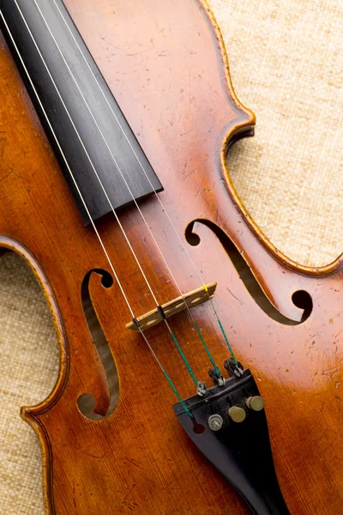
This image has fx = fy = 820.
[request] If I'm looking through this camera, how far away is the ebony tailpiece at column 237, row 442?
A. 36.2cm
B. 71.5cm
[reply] A. 36.2cm
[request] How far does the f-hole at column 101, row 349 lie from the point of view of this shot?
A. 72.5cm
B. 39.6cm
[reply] B. 39.6cm
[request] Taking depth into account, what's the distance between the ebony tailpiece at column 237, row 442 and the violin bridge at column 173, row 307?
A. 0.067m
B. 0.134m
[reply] A. 0.067m
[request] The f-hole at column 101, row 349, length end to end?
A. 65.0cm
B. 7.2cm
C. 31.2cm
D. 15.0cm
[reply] B. 7.2cm
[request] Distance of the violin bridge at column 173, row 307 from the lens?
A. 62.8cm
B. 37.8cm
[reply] B. 37.8cm
